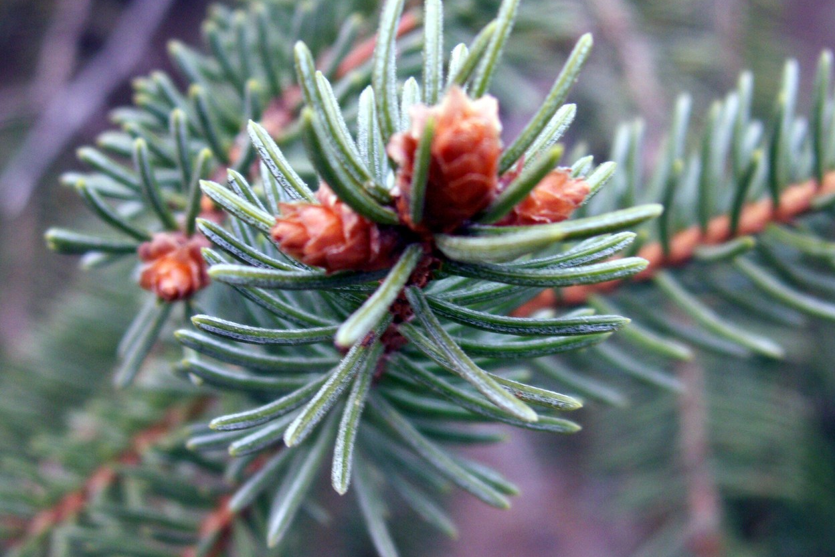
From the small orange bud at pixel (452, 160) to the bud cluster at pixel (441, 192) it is 0.002 metres.
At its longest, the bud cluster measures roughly 0.018 metres.
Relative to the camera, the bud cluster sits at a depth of 0.057 metres.
